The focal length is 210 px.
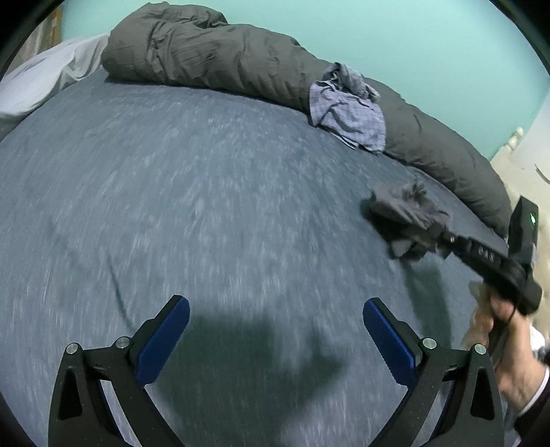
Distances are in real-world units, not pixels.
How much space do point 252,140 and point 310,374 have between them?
1.074ft

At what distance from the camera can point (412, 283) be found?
26.0cm

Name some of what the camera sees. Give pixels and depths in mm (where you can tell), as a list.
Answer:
- white pillow [45, 79]
- rolled dark grey duvet [206, 52]
- pale checked garment [347, 110]: 395 mm
- teal wall [413, 41]

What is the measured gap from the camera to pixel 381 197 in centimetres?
26.1

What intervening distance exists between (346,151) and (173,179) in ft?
1.126

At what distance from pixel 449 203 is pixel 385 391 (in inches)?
23.50

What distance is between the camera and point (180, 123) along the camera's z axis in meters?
0.293

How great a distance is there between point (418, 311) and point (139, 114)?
560 mm

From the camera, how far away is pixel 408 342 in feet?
0.214

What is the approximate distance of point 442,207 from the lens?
0.460 m

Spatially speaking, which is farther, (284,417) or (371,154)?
(371,154)

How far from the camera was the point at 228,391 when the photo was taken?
13.1 centimetres

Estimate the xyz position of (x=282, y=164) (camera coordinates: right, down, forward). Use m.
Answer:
(0.010, -0.106, 0.304)

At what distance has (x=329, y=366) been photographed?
0.545ft

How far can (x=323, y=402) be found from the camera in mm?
143

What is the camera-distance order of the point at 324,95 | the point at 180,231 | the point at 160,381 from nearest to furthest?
the point at 160,381
the point at 180,231
the point at 324,95

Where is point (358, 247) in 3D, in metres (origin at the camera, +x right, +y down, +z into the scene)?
(0.107, 0.016, 0.262)

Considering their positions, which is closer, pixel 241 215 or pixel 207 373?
pixel 207 373
